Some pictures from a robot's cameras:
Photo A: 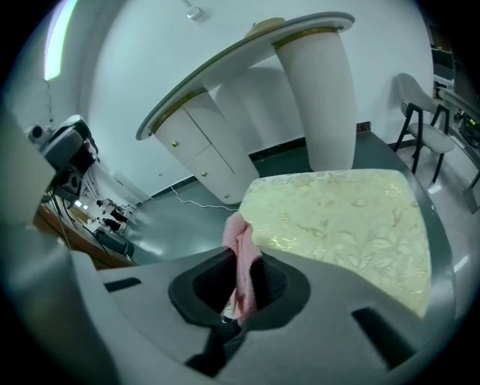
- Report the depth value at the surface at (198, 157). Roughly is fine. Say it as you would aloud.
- Twenty-two inches.
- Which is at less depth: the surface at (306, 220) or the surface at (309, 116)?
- The surface at (306, 220).
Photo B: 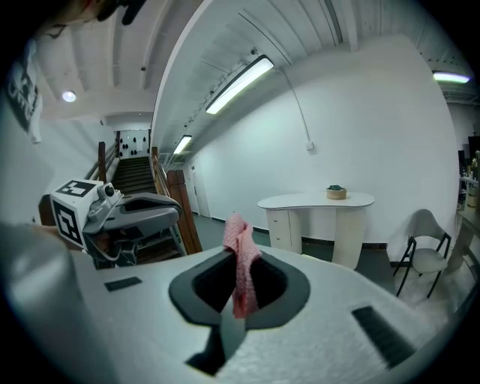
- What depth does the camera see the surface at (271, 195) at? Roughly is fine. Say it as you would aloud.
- Seventy-one inches.
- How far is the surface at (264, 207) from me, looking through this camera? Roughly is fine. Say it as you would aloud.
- Forty-five inches.
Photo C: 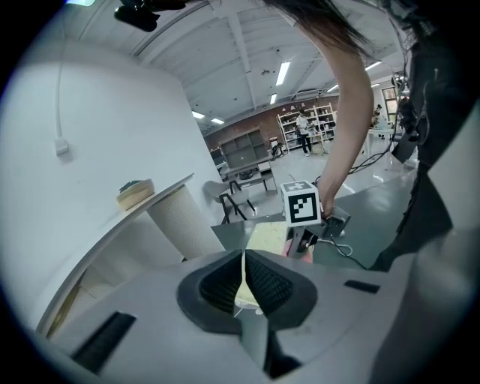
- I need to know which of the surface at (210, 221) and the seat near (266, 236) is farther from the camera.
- The surface at (210, 221).
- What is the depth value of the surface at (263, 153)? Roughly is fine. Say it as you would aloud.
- Eighty-five inches.
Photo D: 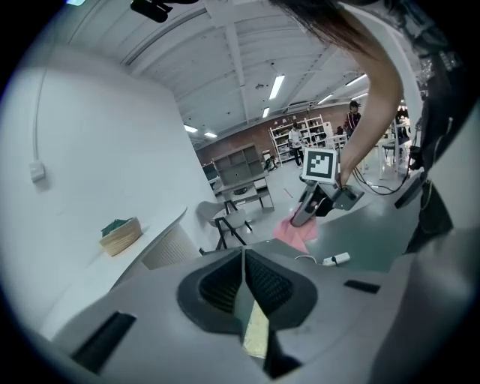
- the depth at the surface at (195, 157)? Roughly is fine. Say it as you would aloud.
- Seventy-four inches.
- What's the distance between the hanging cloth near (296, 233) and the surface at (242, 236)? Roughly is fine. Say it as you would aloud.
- Sixty-six inches.
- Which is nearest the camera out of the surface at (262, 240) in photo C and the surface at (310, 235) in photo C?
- The surface at (310, 235) in photo C.
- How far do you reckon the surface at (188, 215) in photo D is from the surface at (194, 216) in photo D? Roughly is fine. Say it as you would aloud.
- Four inches.
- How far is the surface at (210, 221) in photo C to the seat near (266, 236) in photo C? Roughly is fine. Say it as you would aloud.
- Fifty inches.
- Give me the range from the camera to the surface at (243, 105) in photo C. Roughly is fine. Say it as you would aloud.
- One hundred sixty-two inches.
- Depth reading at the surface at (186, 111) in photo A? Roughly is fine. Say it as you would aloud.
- Seventeen inches.
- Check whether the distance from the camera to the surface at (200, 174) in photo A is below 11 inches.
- No.
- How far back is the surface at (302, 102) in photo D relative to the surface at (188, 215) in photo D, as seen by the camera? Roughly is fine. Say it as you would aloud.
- One hundred inches.
